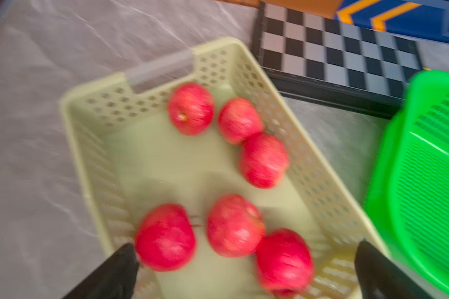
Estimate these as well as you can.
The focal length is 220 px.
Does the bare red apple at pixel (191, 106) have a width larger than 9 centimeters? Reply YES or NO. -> NO
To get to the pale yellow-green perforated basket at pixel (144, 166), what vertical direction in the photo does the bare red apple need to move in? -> down
